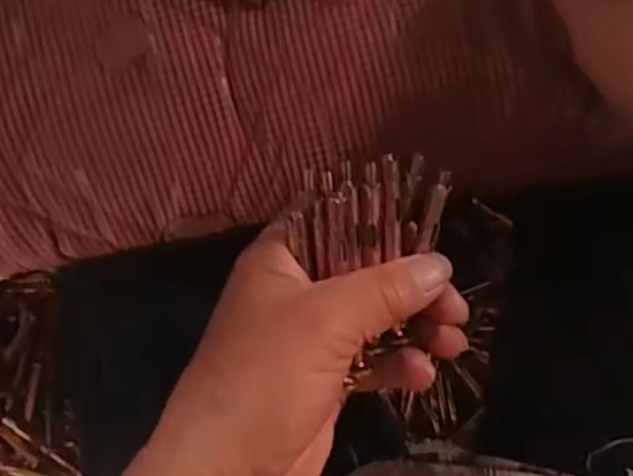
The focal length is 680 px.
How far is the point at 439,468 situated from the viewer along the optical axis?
34.0 centimetres

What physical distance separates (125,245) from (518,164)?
0.171 m

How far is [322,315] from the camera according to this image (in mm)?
218

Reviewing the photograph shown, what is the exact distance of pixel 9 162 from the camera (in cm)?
27.3

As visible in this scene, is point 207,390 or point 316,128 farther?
point 316,128

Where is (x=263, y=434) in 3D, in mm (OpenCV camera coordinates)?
(-16, 59, 207)

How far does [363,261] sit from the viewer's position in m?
0.244

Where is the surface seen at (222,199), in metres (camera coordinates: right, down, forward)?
(-0.040, -0.016, 0.288)

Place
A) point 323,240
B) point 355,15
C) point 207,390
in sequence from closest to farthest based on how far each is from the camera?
point 207,390 < point 323,240 < point 355,15

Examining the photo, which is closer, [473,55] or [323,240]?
[323,240]

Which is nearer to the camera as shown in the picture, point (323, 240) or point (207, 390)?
point (207, 390)

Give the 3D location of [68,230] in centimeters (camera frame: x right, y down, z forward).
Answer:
(-10.7, -0.3, 28.9)

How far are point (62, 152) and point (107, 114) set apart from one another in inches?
0.95

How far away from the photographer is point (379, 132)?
0.278 m

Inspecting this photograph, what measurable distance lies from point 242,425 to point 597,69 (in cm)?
16.3

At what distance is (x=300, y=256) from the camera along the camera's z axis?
0.241 meters

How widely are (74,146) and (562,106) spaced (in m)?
0.198

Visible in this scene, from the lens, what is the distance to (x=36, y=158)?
27.3 centimetres

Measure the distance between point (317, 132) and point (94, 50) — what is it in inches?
3.83

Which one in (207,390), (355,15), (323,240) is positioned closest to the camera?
(207,390)

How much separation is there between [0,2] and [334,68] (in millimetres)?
141

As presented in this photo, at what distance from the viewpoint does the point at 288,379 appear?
0.207 meters

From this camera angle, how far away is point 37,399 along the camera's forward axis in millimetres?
471
